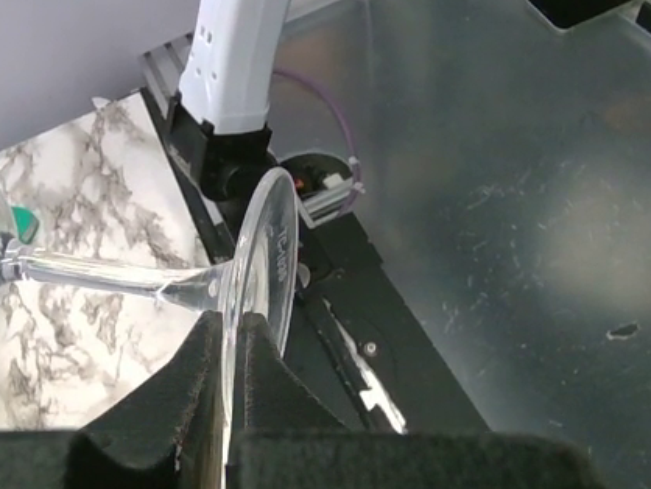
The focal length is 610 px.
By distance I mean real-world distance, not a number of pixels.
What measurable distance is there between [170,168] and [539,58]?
0.421 m

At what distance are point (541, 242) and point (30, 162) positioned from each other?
0.566 meters

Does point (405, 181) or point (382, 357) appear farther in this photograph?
point (405, 181)

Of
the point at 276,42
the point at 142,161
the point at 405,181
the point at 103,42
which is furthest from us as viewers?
the point at 103,42

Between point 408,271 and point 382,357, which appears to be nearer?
point 382,357

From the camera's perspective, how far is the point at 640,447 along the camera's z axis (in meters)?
0.460

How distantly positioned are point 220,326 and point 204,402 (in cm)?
4.4

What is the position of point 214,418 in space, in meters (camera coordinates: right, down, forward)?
(-0.015, 0.024, 0.083)

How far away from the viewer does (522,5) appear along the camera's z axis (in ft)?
2.427

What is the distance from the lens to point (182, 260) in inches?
23.34

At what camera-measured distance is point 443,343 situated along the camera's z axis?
518mm

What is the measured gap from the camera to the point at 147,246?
0.606 meters

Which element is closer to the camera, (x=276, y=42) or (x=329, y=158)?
(x=276, y=42)

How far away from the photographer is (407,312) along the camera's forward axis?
1.756 feet

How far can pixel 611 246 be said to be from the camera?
21.77 inches

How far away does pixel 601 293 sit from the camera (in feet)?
1.739

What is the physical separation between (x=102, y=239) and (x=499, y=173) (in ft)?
1.330

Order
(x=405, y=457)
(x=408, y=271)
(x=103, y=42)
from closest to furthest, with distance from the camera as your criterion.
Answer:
(x=405, y=457) < (x=408, y=271) < (x=103, y=42)

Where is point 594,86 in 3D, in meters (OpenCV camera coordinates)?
(0.275, -0.163, 0.658)

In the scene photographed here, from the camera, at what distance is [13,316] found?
57.6cm

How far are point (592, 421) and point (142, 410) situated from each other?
1.514 feet

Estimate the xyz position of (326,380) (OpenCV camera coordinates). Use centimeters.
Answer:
(0.0, 11.4, 51.1)

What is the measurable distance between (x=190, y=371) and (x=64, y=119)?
2.549ft
